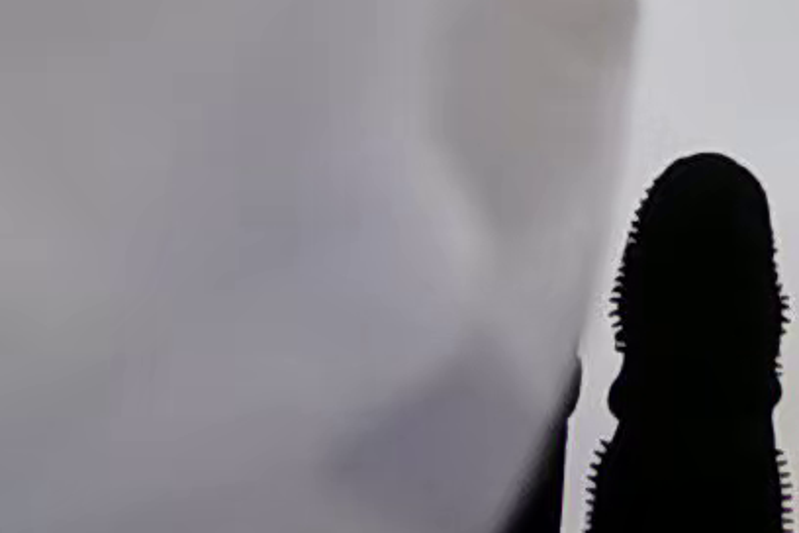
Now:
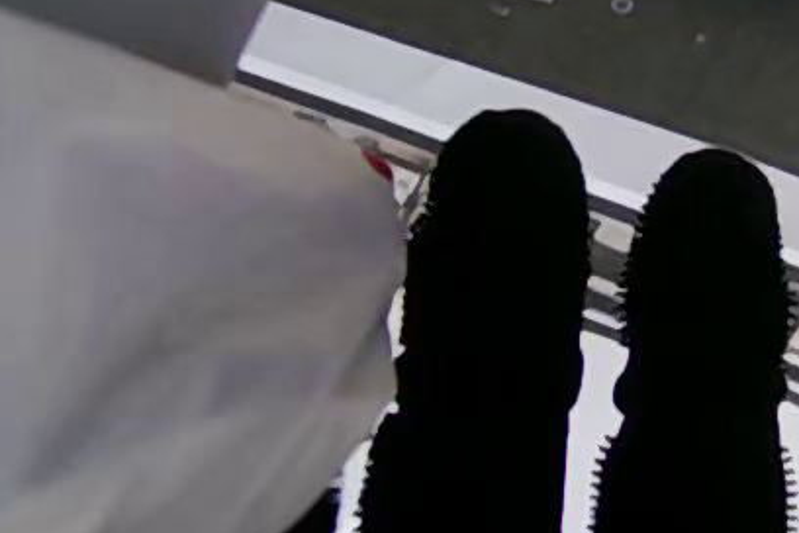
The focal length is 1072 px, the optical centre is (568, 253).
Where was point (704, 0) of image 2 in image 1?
out of view
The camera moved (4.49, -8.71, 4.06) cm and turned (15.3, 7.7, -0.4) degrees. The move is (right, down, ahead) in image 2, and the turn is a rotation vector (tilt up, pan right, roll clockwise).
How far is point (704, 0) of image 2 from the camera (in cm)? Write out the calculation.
Match in image 1: out of view, so can't triangulate
Estimated depth ≈ 42.7 cm
